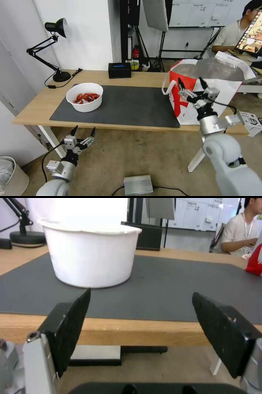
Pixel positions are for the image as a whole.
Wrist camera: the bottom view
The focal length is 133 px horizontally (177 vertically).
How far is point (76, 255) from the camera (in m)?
0.25
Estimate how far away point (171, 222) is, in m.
2.73
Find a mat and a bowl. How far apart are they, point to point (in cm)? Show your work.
Mat: pixel (169, 288), depth: about 33.6 cm
Bowl: pixel (91, 256), depth: about 25.4 cm
Gap across the image: about 17.9 cm
Depth gap = 33.6 - 25.4 = 8.2 cm
Distance = sqrt(gap across the image^2 + depth gap^2) = sqrt(17.9^2 + 8.2^2) = 19.7 cm
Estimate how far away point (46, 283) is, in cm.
29.2
